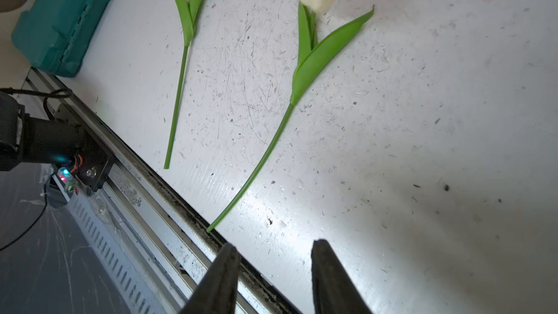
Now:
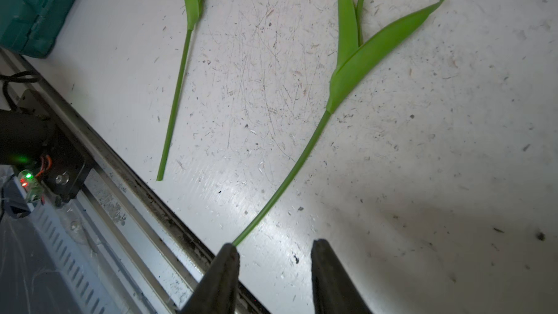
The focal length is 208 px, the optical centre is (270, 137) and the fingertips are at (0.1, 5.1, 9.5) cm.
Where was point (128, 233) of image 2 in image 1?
[143, 213]
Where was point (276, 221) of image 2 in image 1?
[255, 194]
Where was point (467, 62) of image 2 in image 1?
[395, 57]
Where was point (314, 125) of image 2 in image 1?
[282, 115]
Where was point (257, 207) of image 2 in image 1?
[241, 184]
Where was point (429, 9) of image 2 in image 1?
[365, 17]
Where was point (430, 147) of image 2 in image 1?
[368, 126]
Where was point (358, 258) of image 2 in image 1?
[316, 217]
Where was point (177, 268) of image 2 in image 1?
[181, 237]
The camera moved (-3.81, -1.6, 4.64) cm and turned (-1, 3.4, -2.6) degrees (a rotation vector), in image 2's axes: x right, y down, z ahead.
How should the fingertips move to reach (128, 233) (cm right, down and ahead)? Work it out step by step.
Same point in image 1: (143, 213)
Lens distortion: small
Without the rotation = (143, 213) rotated by (1, -3.4, 2.6) degrees = (123, 206)
Shift in y = 206 - 233 = -27 px
Pixels from centre = 206 - 137 = 69 px
Depth = (focal length * move down - pixels from centre * move ahead) / shift = (208 * (-1.6) - 69 * 4.64) / (-27) = (-332.8 - 320.16) / (-27) = -652.96 / (-27) = 24.2 cm
Right of the camera ~ -16.6 cm
Down from the camera ~ 10.5 cm
From the fingertips = (right, down, depth) - fingertips = (-16.6, 10.5, 24.2) - (0.1, 5.1, 9.5) = (-16.7, 5.4, 14.7) cm
If I closed now, would that point be between the fingertips? no
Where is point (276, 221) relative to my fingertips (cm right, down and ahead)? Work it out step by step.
Same point in image 1: (255, 194)
Lens distortion: small
Without the rotation = (255, 194) rotated by (1, -3.4, 2.6) degrees = (240, 189)
Shift in x = 240 - 276 = -36 px
Pixels from centre = 240 - 270 = -30 px
Depth = (focal length * move right - pixels from centre * move ahead) / shift = (208 * (-3.81) - (-30) * 4.64) / (-36) = (-792.48 - (-139.2)) / (-36) = -653.28 / (-36) = 18.1 cm
Right of the camera ~ 0.5 cm
Down from the camera ~ 6.9 cm
From the fingertips = (right, down, depth) - fingertips = (0.5, 6.9, 18.1) - (0.1, 5.1, 9.5) = (0.4, 1.8, 8.6) cm
If I closed now, would that point be between the fingertips? no
